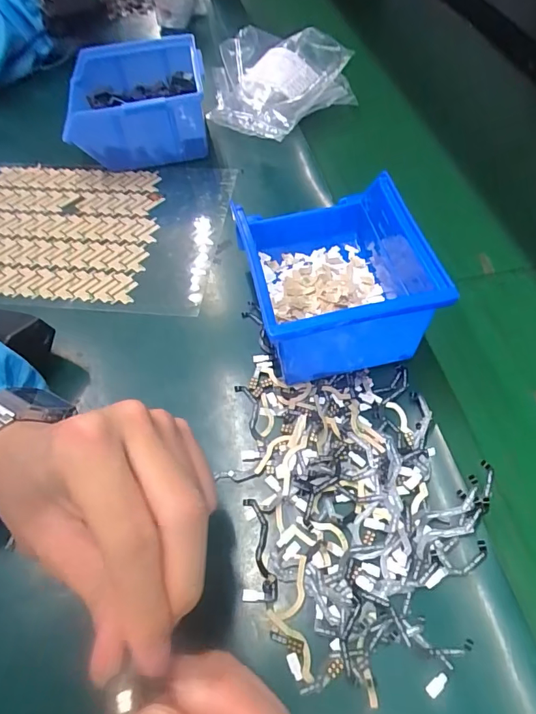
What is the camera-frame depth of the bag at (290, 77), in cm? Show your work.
Edge pixels: (215, 99), (356, 99)
Physical size across the line of sight ≈ 15.5 cm
Apparent size = 356 − 215 = 141 px
Focal length ≈ 460 px
Depth = focal length × physical size / apparent size = 460 × 15.5 / 141 = 50.6 cm
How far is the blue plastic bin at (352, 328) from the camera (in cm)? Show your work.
Edge pixels: (262, 321), (450, 278)
Physical size across the line of sight ≈ 13.2 cm
Apparent size = √((450 − 262)² + (321 − 278)²) = 193 px
Depth = focal length × physical size / apparent size = 460 × 13.2 / 193 = 31.5 cm
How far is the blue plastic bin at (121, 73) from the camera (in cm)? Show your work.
Edge pixels: (62, 132), (206, 131)
Physical size across the line of sight ≈ 14.6 cm
Apparent size = √((206 − 62)² + (132 − 131)²) = 144 px
Depth = focal length × physical size / apparent size = 460 × 14.6 / 144 = 46.6 cm
